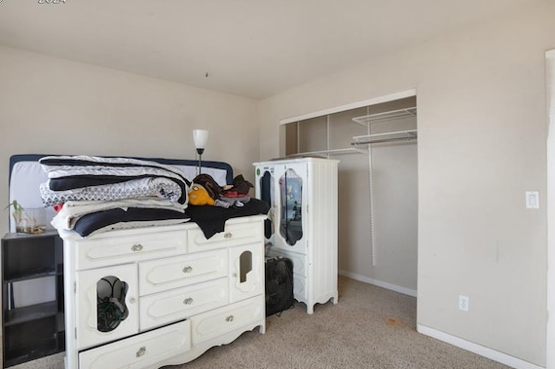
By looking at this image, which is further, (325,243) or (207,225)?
(325,243)

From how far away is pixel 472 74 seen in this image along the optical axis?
6.99 ft

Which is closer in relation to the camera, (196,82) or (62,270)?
(62,270)

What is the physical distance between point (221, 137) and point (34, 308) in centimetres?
235

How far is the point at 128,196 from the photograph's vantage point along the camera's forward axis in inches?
73.3

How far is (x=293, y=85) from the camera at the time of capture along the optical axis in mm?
3464

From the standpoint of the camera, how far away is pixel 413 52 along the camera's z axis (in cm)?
244

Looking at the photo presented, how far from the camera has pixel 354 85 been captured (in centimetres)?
288

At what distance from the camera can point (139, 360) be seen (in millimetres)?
1836

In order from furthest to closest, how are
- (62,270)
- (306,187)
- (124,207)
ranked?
(306,187)
(62,270)
(124,207)

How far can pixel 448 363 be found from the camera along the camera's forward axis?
201 centimetres

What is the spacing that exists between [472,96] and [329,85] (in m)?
1.38

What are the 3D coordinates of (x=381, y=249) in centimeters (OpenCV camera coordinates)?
(124, 78, 355)

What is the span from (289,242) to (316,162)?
87cm

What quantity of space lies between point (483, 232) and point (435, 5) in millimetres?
1575

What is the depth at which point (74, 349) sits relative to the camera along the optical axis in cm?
165

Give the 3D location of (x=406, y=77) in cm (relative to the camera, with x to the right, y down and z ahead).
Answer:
(110, -91, 249)

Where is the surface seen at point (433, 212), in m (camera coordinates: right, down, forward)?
(1.24, 0.22, 2.35)

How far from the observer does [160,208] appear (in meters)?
1.92

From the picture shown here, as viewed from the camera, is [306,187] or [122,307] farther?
[306,187]

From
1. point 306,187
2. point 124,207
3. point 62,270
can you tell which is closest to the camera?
point 124,207

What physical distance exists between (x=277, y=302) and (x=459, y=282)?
152 centimetres

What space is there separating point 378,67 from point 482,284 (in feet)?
6.39
